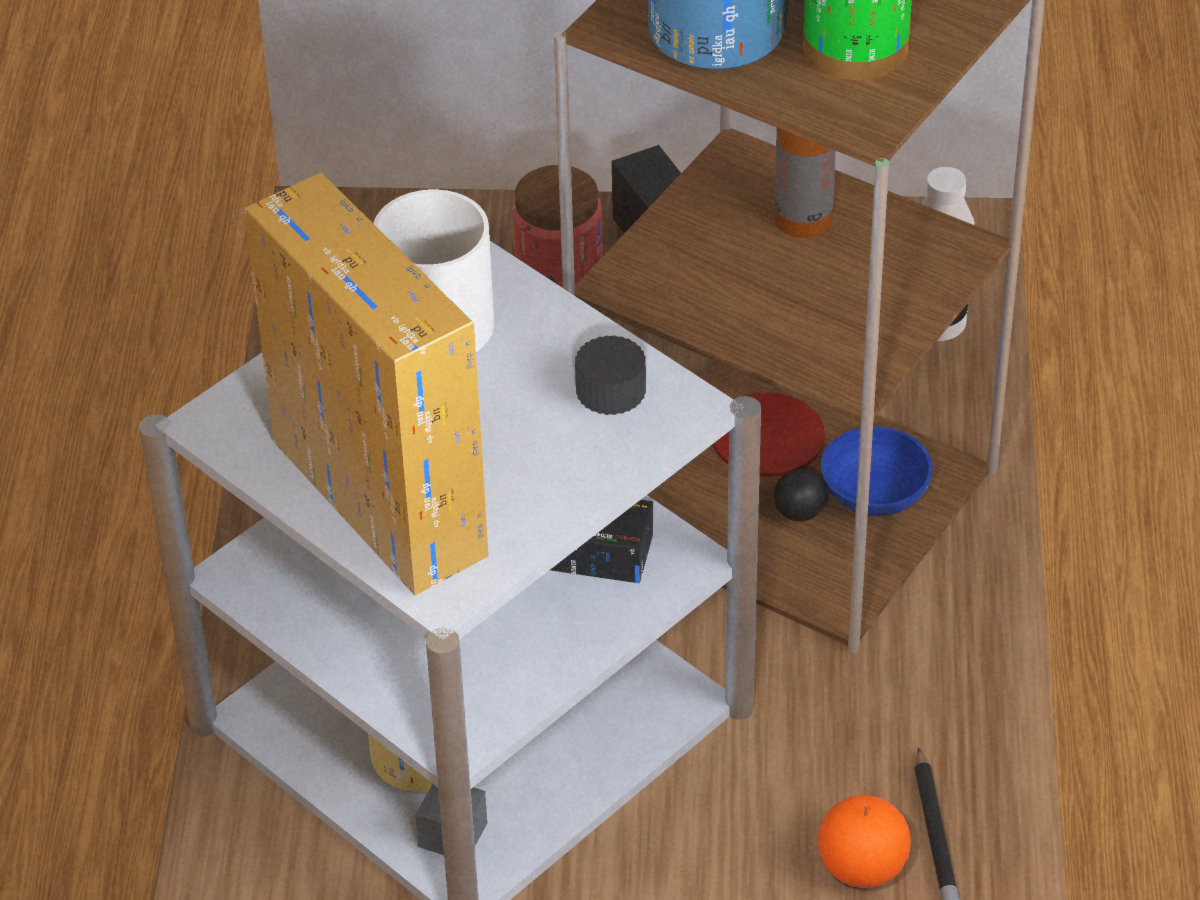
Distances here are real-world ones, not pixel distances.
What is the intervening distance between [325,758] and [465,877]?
0.666ft

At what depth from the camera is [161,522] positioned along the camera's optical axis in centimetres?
218.6

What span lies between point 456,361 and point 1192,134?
2.20 meters

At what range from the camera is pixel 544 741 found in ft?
7.63

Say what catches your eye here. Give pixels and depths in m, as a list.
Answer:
- marker [935,829]: 2.263 m
- bowl [889,470]: 2.506 m

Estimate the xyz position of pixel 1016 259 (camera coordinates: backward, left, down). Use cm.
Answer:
(-235.6, -30.1, -13.8)

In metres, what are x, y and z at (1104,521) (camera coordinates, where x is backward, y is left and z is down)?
(-3.499, -0.542, 0.077)

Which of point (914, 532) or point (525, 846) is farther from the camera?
point (914, 532)

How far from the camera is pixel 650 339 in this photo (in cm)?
262.7

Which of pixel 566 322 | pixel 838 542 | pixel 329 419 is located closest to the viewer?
pixel 329 419

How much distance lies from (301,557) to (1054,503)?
1.45m

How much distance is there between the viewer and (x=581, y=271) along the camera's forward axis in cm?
261.4

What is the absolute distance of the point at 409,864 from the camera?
2251mm

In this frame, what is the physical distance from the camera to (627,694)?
235.4cm

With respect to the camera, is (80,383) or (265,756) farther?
(80,383)

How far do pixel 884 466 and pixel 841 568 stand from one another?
0.11m

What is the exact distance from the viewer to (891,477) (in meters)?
2.50

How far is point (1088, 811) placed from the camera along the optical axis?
3227 mm
